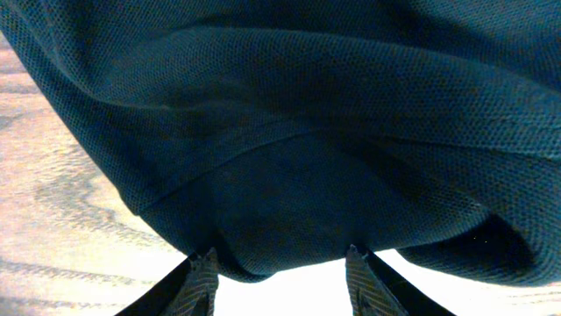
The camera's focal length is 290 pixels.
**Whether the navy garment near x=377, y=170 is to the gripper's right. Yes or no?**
yes

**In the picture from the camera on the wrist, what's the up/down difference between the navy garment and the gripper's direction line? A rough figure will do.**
In the gripper's frame, the navy garment sits relative to its pointing line, up or down, at 27 millimetres up.

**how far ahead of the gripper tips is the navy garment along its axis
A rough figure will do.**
Along the gripper's pointing direction, the navy garment lies ahead of the fingertips by 12 millimetres.

